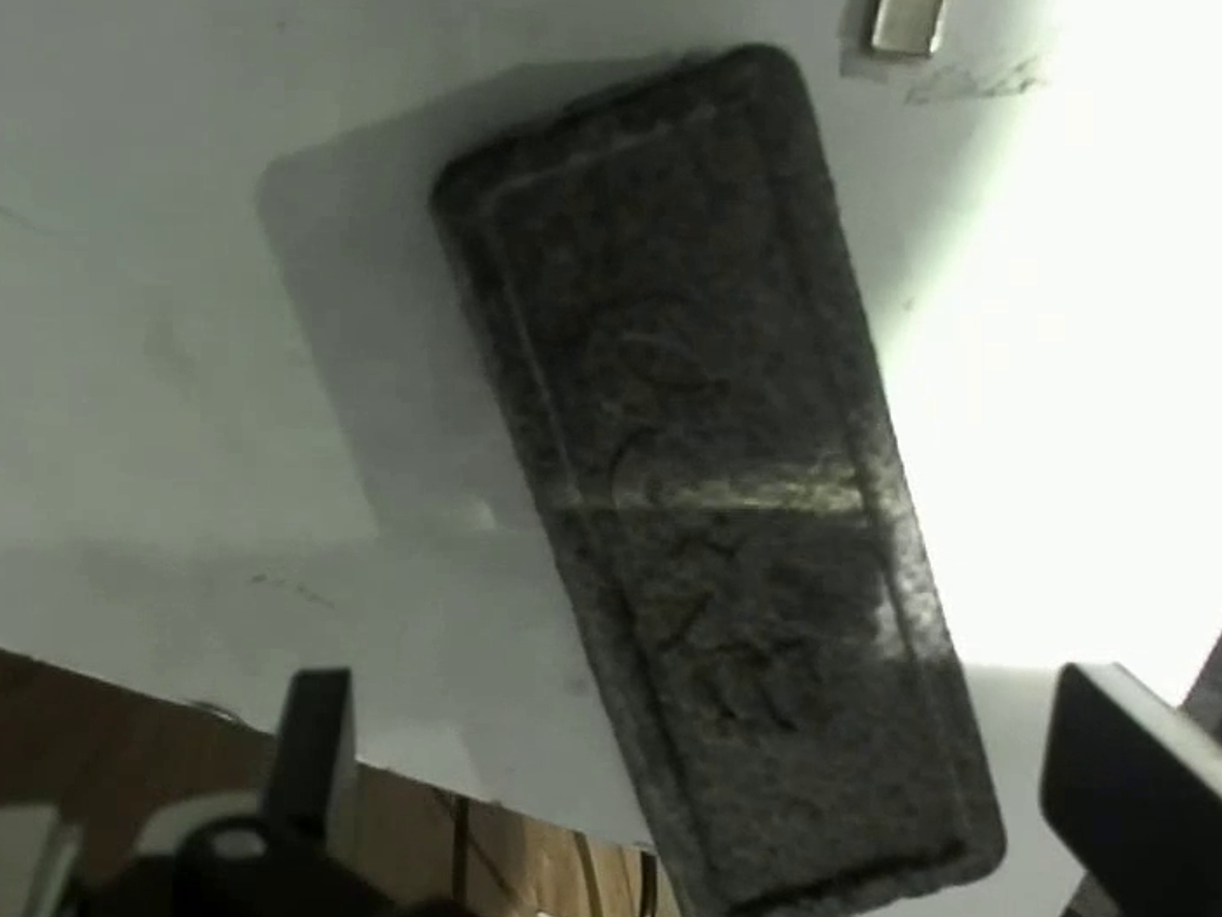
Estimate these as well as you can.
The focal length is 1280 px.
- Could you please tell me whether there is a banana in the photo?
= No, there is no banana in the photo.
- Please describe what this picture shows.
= A dark grey, felt-like rectangular block with rounded corners, possibly an eraser, is seen up close over a white surface, with dark gripper fingers at the lower edges and a brown floor partly visible below.
- Looking at this photo, what's the depth of the dark grey eraser at (708, 476), in millimetres? Number only.
= 197
- Please work out how wide the dark grey eraser at (708, 476) is. Give it in millimetres. Number only.
= 55
- how long the dark grey eraser at (708, 476) is, in millimetres? Number only.
= 135
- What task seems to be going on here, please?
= The gripper seems to be wiping the white surface with an eraser or getting ready to handle it.
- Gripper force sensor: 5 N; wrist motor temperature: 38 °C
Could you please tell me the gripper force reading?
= It is 5 N.
